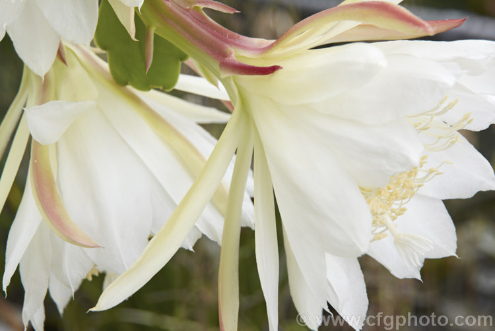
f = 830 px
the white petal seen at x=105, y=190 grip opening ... 3.6 cm
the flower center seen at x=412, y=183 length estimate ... 6.0 cm
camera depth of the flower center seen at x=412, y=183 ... 31.8 cm
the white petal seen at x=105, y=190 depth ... 32.3 cm
